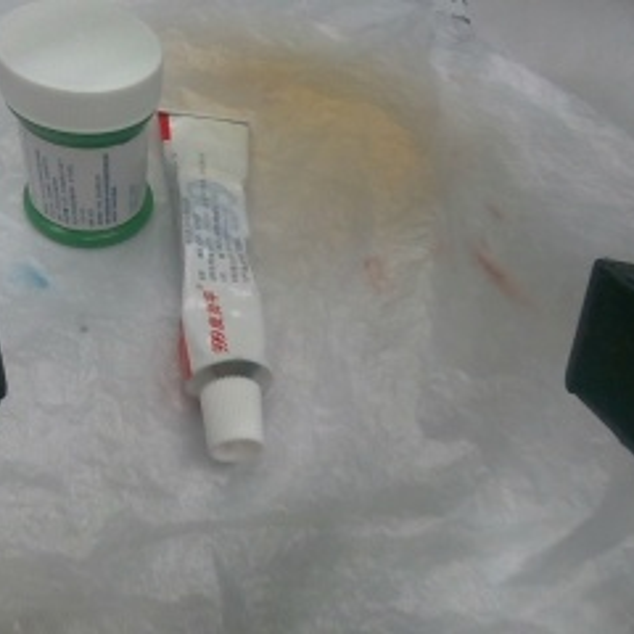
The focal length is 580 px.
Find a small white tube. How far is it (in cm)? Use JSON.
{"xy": [225, 376], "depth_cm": 14.0}
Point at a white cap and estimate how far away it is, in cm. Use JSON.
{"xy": [75, 48], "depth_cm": 14.0}
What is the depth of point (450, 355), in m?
0.17
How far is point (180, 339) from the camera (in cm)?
15.1
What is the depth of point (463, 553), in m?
0.14
